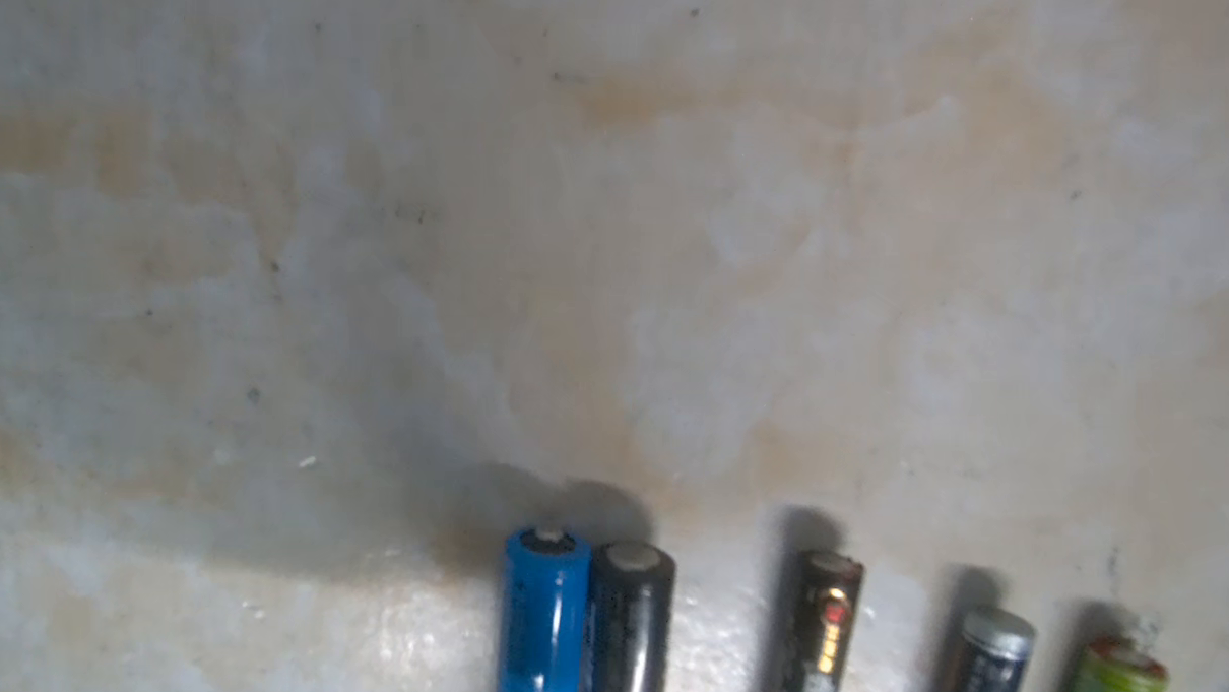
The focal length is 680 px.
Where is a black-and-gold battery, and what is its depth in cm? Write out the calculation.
Position in the image: (634, 573)
Opposite edges: (588, 665), (664, 671)
Size in pixels = √((664 − 588)² + (671 − 665)²) = 76 px
Real size ≈ 1.2 cm
Distance = focal length × real size ÷ size in pixels = 680 × 1.2 ÷ 76 = 10.7 cm
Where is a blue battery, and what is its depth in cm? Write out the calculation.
Position in the image: (545, 586)
Opposite edges: (500, 681), (578, 686)
Size in pixels = √((578 − 500)² + (686 − 681)²) = 78 px
Real size ≈ 1.3 cm
Distance = focal length × real size ÷ size in pixels = 680 × 1.3 ÷ 78 = 11.3 cm
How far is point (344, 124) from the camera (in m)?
0.105
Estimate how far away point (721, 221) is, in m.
0.105
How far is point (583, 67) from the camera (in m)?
0.101
